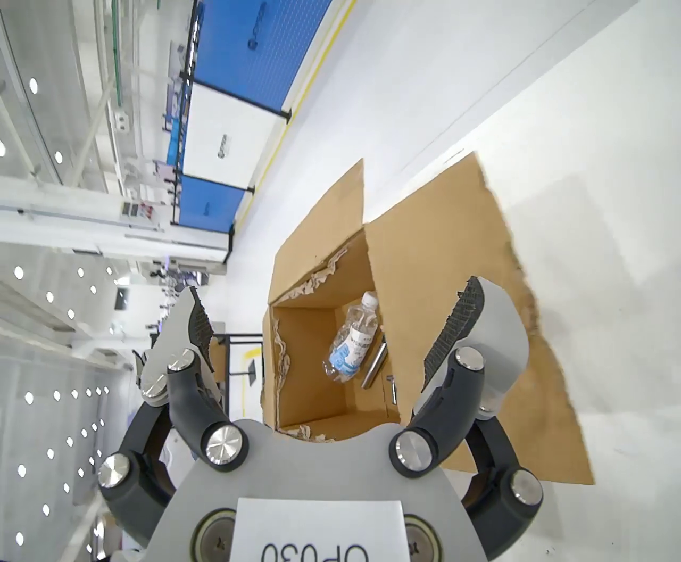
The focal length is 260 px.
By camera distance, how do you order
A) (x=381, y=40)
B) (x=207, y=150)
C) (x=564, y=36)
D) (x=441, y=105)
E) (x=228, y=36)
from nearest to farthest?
1. (x=564, y=36)
2. (x=441, y=105)
3. (x=381, y=40)
4. (x=228, y=36)
5. (x=207, y=150)

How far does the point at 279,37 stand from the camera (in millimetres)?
2216

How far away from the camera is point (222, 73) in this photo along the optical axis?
245.1cm

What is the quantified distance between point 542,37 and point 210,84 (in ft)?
9.408

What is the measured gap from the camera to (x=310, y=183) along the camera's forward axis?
7.498 feet

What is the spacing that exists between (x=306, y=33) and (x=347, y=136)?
1300 mm

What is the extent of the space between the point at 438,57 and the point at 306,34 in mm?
1725

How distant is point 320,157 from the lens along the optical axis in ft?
7.139

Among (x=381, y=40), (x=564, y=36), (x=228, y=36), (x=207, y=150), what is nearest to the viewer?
(x=564, y=36)

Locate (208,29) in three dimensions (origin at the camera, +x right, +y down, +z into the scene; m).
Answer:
(-0.981, -2.178, 2.089)

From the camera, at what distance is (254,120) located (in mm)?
2976

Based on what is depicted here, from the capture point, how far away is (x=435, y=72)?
3.814 feet

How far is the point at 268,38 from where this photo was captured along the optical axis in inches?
87.20

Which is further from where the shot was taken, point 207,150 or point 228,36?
point 207,150

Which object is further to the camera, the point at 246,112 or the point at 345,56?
the point at 246,112

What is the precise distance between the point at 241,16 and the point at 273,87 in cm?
67.2

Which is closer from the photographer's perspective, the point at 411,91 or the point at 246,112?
the point at 411,91

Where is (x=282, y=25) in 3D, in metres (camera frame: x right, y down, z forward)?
(-0.338, -2.240, 2.122)

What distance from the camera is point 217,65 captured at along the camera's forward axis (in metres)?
2.383

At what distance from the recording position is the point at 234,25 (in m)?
2.088

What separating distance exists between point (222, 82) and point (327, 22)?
1.184 m

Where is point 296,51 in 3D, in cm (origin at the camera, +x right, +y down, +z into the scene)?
(-24.4, -217.3, 234.4)

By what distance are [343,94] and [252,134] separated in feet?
5.370
